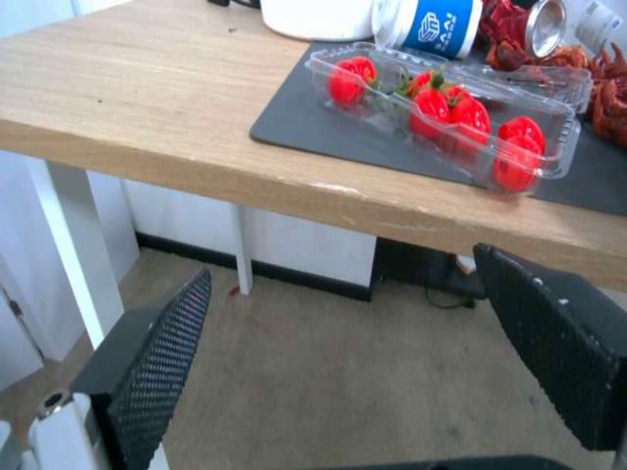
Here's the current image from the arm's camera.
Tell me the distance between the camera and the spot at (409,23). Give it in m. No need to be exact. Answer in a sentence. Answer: The camera is 0.37 m from the spot at (409,23).
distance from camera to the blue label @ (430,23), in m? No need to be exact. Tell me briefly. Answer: Roughly 0.37 m.
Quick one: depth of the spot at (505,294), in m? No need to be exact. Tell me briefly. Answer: About 0.10 m.
